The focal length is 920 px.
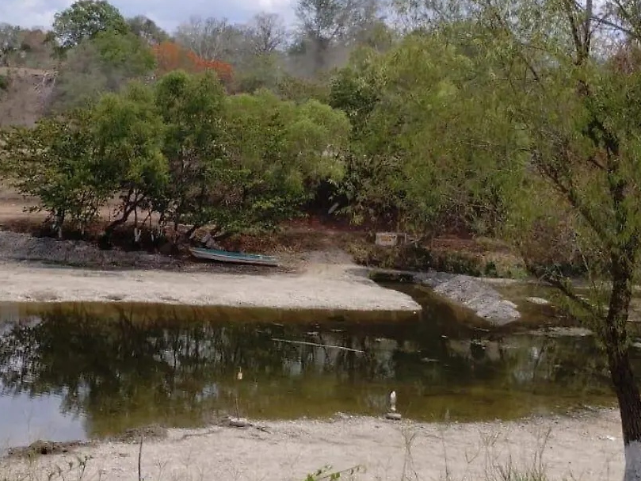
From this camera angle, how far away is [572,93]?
27.7ft

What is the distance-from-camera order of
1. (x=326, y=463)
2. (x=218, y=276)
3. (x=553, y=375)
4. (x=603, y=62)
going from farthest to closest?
1. (x=218, y=276)
2. (x=553, y=375)
3. (x=326, y=463)
4. (x=603, y=62)

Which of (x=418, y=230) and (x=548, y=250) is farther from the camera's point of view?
(x=418, y=230)

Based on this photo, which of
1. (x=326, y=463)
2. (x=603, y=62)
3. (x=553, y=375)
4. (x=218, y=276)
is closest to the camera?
(x=603, y=62)

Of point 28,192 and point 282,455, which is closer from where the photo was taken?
point 282,455

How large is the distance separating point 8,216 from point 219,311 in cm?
1313

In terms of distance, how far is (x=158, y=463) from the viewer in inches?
490

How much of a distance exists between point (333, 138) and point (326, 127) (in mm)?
592

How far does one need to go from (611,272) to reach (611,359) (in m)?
0.85

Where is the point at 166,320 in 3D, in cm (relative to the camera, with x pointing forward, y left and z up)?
(2320, 392, -203)

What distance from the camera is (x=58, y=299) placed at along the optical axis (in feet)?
79.8

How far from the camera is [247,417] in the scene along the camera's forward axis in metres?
15.5

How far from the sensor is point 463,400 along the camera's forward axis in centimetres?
1799

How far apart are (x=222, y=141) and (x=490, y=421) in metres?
17.2

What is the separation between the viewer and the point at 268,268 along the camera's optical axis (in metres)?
32.2

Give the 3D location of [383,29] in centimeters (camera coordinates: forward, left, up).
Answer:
(1408, -95, 323)

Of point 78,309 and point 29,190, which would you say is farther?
point 29,190

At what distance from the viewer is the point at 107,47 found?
4918 centimetres

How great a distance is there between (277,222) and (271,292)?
22.6ft

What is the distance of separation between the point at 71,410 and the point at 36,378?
2.05 meters

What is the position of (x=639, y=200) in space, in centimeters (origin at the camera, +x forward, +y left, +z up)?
(808, -262, 35)

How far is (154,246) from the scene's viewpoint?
32719 mm

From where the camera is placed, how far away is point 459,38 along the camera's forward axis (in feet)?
30.3
